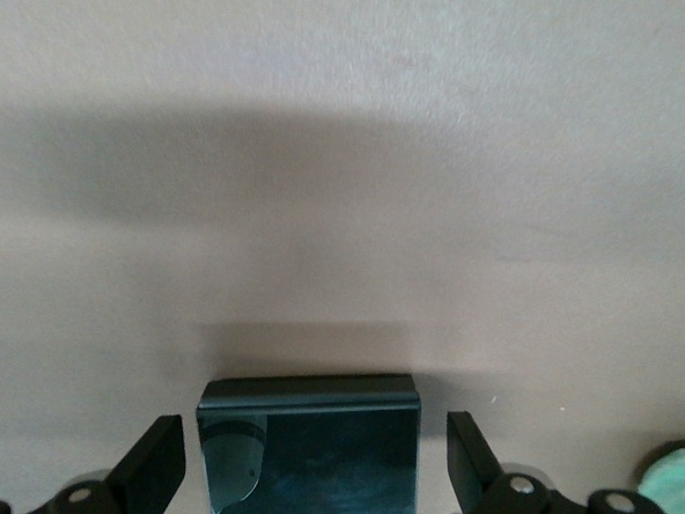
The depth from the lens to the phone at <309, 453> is 140 millimeters.
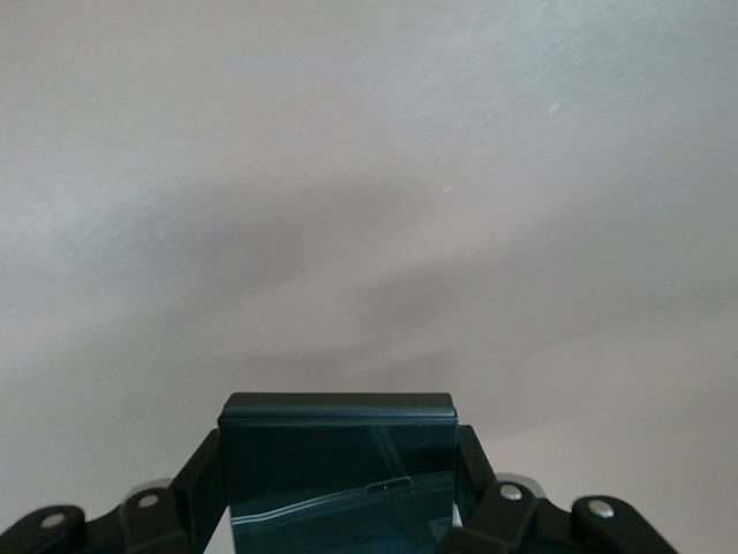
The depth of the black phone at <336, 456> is 129 millimeters.
